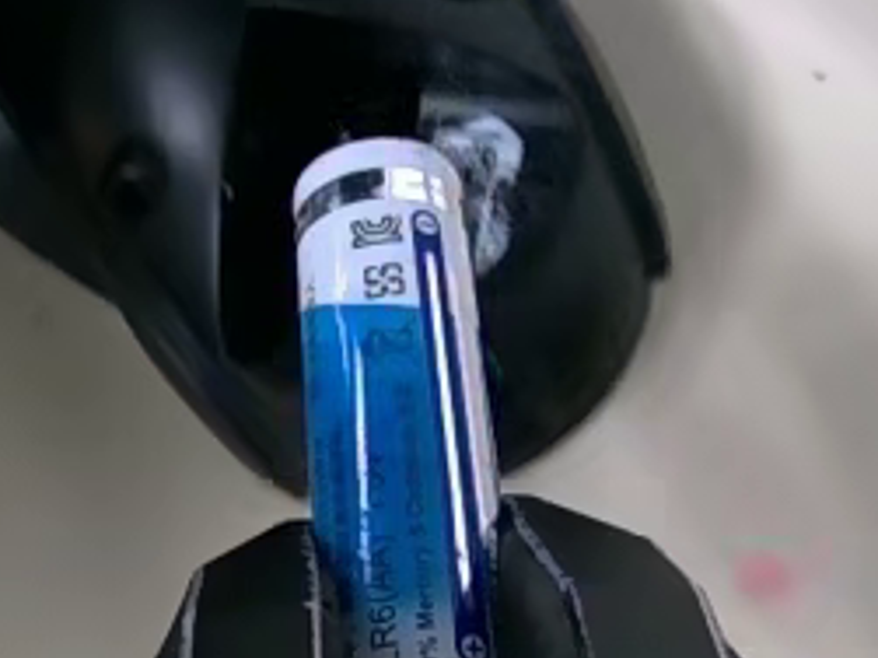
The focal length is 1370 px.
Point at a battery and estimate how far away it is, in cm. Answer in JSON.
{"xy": [400, 446], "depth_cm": 10.0}
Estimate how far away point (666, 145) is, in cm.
16.4
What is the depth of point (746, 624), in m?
0.153
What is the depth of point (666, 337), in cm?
16.0
